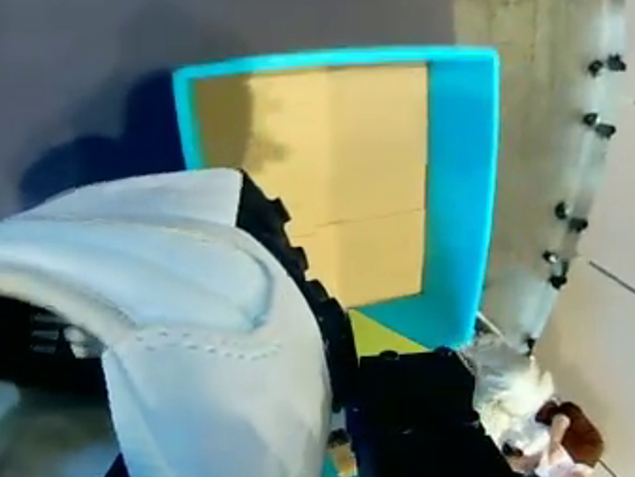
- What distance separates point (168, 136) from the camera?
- 0.418 m
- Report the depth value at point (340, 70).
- 0.428 m
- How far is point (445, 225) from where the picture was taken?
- 0.500 m
